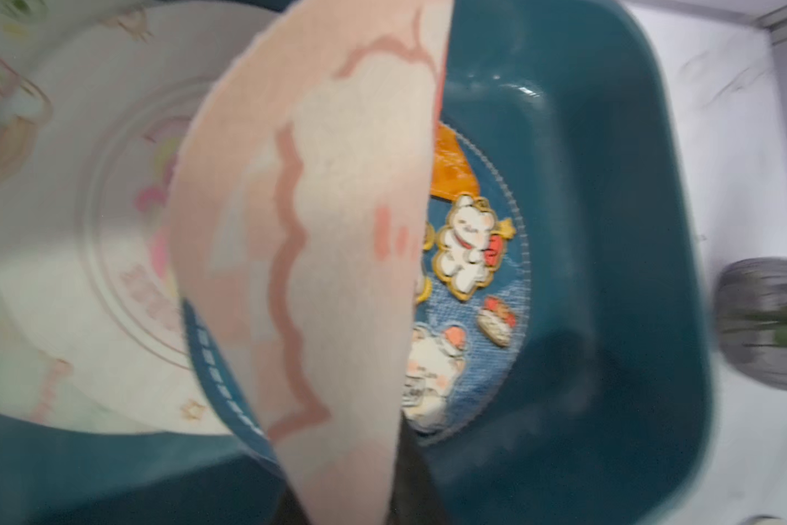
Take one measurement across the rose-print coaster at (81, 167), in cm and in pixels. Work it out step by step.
Real span: about 13.3 cm
Edge pixels: (95, 400), (139, 16)
Span in pixels = sqrt((139 - 95)^2 + (400 - 16)^2) = 387 px
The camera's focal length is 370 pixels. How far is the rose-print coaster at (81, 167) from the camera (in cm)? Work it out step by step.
Distance from the camera = focal length * real span / span in pixels = 370 * 13.3 / 387 = 12.7 cm
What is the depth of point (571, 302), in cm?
25.5
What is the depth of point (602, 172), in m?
0.239
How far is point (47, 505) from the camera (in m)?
0.143
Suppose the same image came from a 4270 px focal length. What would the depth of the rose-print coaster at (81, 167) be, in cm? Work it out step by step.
Distance from the camera = focal length * real span / span in pixels = 4270 * 13.3 / 387 = 146.7 cm
